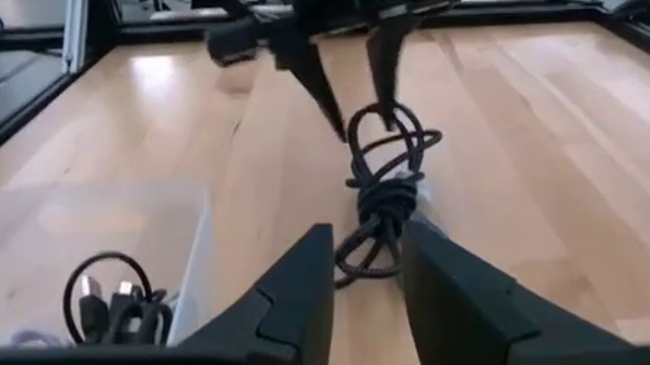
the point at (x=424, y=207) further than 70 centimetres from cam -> no
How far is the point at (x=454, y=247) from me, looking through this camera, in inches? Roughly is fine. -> Along the camera's viewing axis, the point at (x=454, y=247) is 4 inches out.
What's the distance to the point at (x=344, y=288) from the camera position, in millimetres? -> The point at (x=344, y=288) sits 269 millimetres from the camera.
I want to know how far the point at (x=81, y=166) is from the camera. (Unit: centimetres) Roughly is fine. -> In camera coordinates, the point at (x=81, y=166) has a depth of 42 centimetres.
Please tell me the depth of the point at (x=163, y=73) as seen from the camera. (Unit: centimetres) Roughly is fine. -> From where the picture was taken, the point at (x=163, y=73) is about 60 centimetres away.
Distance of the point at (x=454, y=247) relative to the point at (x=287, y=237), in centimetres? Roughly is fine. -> The actual distance between the point at (x=287, y=237) and the point at (x=454, y=247) is close to 23 centimetres.
